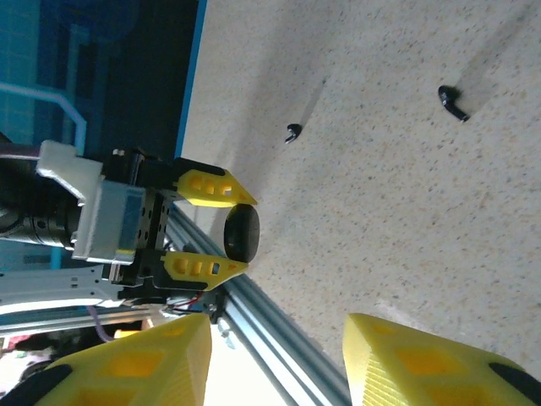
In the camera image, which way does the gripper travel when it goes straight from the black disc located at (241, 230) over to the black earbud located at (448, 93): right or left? Right.
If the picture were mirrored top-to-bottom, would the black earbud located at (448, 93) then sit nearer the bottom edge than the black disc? Yes.
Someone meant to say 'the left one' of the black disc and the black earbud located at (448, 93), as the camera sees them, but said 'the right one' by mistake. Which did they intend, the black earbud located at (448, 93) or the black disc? The black disc.
